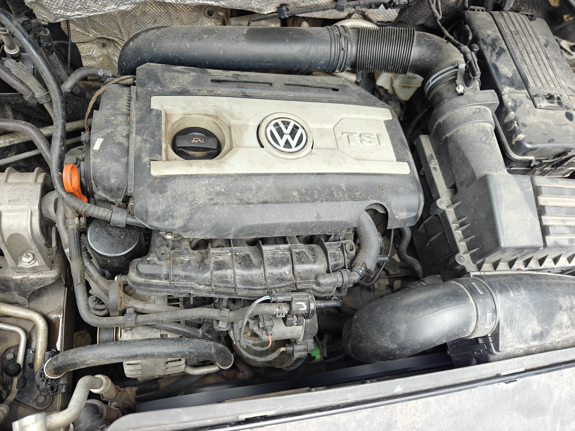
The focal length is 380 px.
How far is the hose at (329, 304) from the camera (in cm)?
60.9
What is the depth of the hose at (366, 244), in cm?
60.2
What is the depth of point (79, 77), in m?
0.604
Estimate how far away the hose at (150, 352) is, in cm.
52.1
